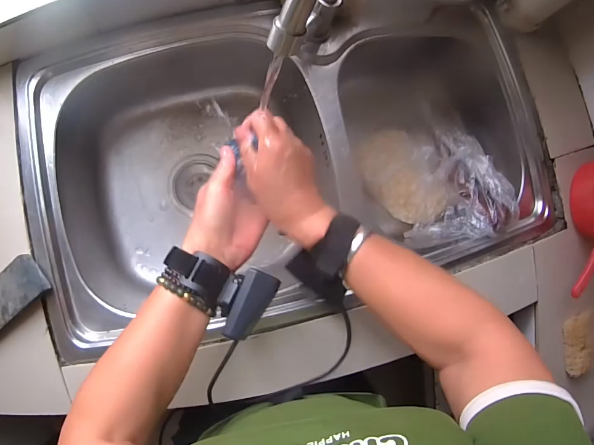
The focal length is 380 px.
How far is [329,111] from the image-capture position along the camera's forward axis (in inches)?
18.80

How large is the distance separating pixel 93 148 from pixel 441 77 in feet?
1.951

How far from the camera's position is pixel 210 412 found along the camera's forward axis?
0.531 metres

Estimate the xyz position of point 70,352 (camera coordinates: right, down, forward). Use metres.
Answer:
(-0.278, 0.171, 0.398)

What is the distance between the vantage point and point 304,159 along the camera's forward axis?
375 mm

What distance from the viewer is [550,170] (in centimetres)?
52.4

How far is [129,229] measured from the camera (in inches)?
23.37

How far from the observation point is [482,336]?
0.274m

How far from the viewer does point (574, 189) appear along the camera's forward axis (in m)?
0.491

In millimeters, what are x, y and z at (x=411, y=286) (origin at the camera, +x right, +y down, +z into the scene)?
(98, 55, 313)

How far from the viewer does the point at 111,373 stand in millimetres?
273

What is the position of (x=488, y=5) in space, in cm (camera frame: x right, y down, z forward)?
(33.8, -34.8, 50.1)

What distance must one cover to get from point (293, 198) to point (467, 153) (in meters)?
0.333

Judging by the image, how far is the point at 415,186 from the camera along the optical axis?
619 mm
